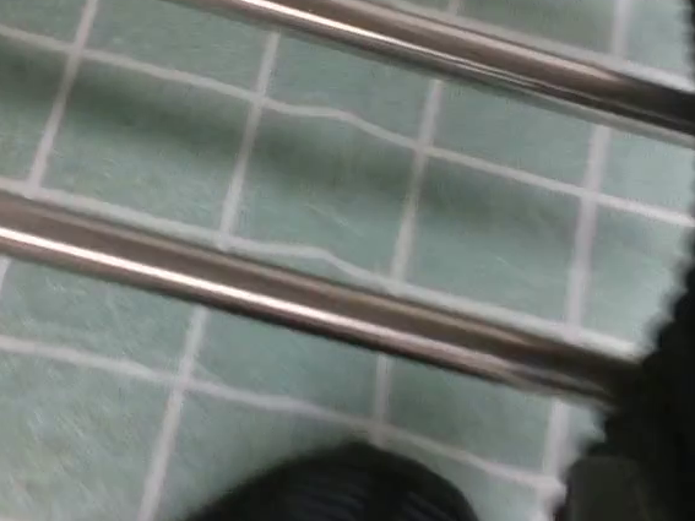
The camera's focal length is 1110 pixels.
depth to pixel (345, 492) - 0.266 m.
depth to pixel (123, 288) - 0.279 m.
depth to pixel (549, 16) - 0.318 m.
